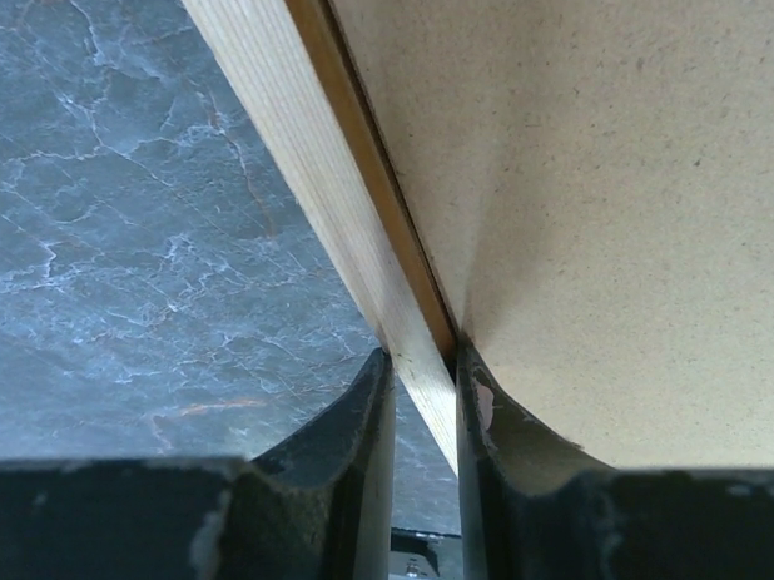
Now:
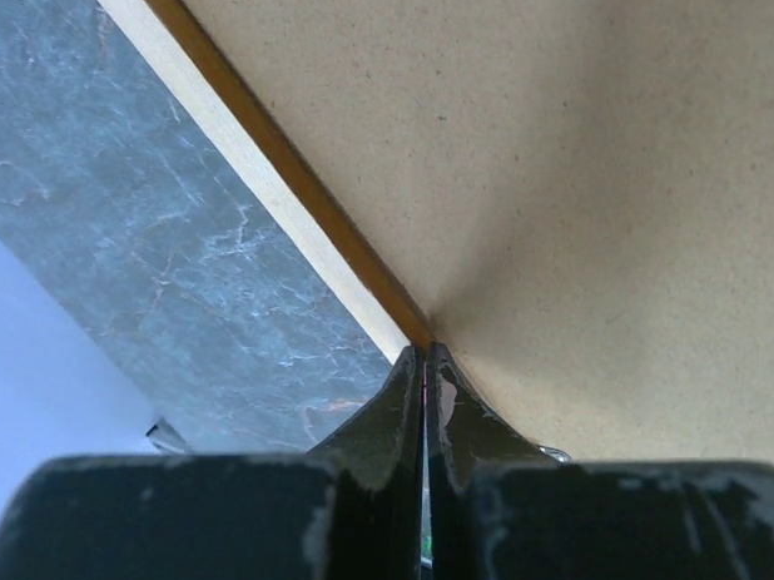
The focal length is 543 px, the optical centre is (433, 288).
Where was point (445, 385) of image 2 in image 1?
on the gripper
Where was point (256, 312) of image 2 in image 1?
[78, 339]
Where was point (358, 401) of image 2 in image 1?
[215, 403]
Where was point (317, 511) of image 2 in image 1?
on the gripper
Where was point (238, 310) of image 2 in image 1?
[54, 339]
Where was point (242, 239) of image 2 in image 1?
[51, 273]
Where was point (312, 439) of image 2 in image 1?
[165, 442]
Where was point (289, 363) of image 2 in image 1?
[128, 381]
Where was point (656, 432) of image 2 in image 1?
hidden
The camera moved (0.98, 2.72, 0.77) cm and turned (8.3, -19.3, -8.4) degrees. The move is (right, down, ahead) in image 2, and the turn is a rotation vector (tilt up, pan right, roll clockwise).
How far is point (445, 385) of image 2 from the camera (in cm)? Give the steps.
Same point in image 1: it moves with the camera, so can't triangulate
Estimated depth ≈ 10.8 cm
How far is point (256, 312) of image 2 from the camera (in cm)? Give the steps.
Same point in image 1: (78, 339)
Lens distortion: small
With the camera's turn undone = (78, 339) rotated by (-8.3, 19.3, 8.4) degrees = (287, 373)
Parallax in y = 373 − 312 = 61 px
Pixels from centre = 373 − 288 = 85 px
Depth = (focal length × move down − pixels from centre × move ahead) ÷ parallax = (543 × 2.72 − 85 × 0.77) ÷ 61 = (1476.96 − 65.45) ÷ 61 = 1411.51 ÷ 61 = 23.1 cm
